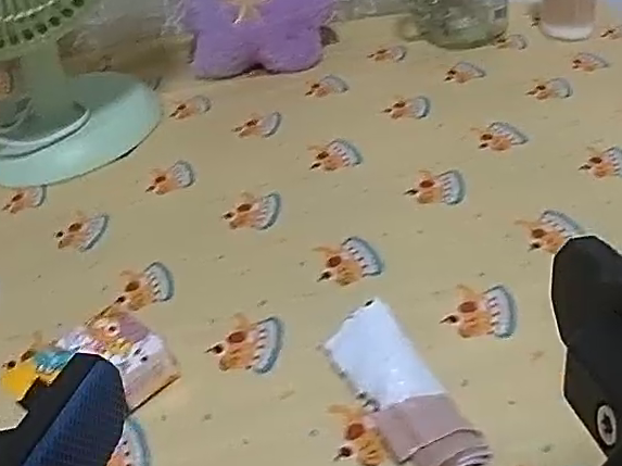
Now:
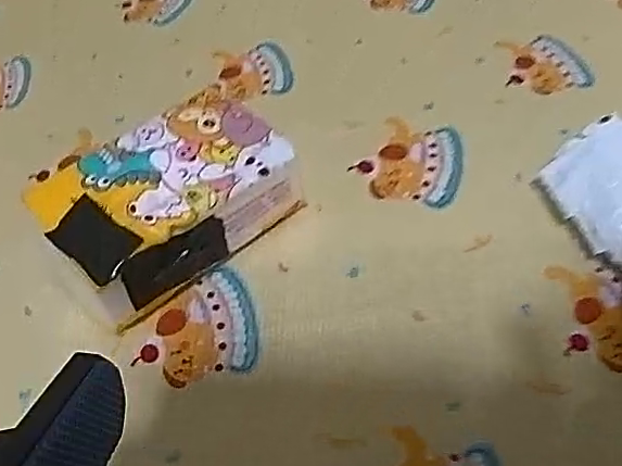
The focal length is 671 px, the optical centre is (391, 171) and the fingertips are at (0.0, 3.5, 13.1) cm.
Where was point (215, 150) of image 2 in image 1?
[116, 346]
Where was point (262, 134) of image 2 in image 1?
[143, 334]
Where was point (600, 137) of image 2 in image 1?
[364, 317]
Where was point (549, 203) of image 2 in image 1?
[332, 364]
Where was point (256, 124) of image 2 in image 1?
[140, 328]
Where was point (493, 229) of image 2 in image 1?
[297, 383]
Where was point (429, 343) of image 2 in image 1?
[251, 457]
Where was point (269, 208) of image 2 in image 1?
[152, 380]
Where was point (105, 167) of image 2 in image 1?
[50, 360]
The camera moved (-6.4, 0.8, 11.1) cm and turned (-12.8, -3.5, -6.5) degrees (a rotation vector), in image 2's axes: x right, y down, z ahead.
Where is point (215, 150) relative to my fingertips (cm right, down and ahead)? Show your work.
In image 1: (116, 346)
Lens distortion: too large to triangulate
Estimated depth ≈ 19.5 cm
Right of the camera = (x - centre x) × depth / focal length = (215 - 391) × 19.5 / 671 = -5.1 cm
Down from the camera = (y - centre y) × depth / focal length = (150 - 171) × 19.5 / 671 = -0.6 cm
Offset = (right, down, depth) - fingertips = (-5.1, -0.6, 19.5) - (0.0, 3.5, 13.1) = (-5.1, -4.1, 6.4) cm
Between the fingers? no
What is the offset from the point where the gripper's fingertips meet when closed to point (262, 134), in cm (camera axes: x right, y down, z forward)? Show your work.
In image 1: (143, 334)
Lens distortion: too large to triangulate
Estimated depth ≈ 20.0 cm
Right of the camera = (x - centre x) × depth / focal length = (262 - 391) × 20.0 / 671 = -3.8 cm
Down from the camera = (y - centre y) × depth / focal length = (134 - 171) × 20.0 / 671 = -1.1 cm
Offset = (right, down, depth) - fingertips = (-3.8, -1.1, 20.0) - (0.0, 3.5, 13.1) = (-3.8, -4.6, 6.9) cm
Between the fingers? no
